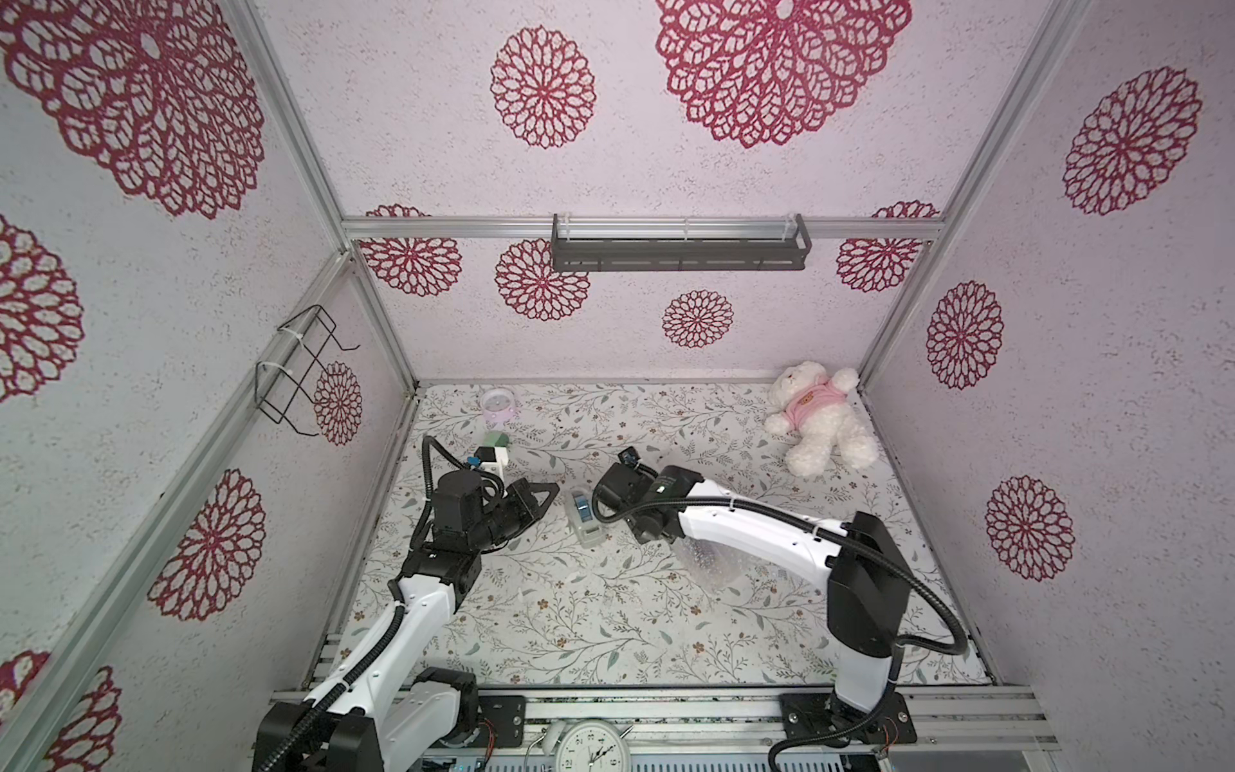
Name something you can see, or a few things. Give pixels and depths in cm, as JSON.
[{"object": "pink tape roll", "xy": [500, 408], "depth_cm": 115.1}, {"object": "white teddy bear pink shirt", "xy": [813, 406], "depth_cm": 107.0}]
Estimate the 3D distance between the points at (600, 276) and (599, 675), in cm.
79.0
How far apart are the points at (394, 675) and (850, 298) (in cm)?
112.6
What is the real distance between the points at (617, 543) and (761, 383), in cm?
58.7
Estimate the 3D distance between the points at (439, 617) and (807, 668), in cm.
61.4
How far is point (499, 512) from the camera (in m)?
0.708
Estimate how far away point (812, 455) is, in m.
0.999
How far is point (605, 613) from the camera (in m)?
0.866
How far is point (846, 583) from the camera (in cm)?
44.7
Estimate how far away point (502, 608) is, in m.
0.874
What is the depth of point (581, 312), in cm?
112.9
